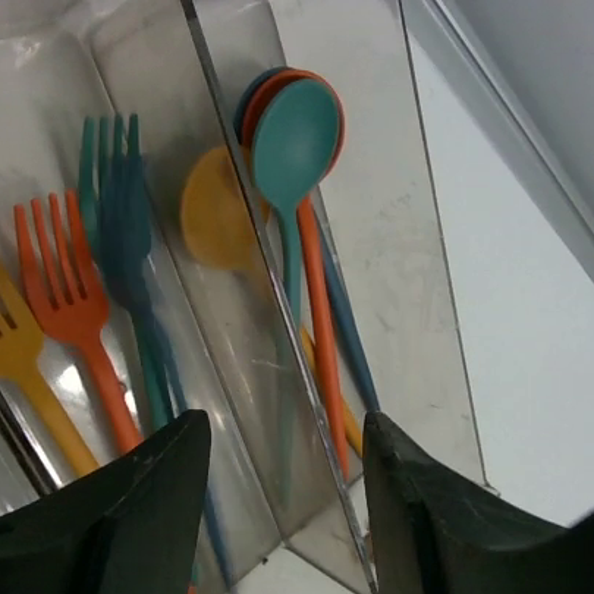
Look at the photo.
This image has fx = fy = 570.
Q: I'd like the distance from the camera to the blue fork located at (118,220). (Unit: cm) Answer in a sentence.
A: The distance between the lens and the blue fork located at (118,220) is 18.5cm.
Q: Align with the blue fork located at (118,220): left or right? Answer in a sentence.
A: With respect to the fingers, the blue fork located at (118,220) is located on the left.
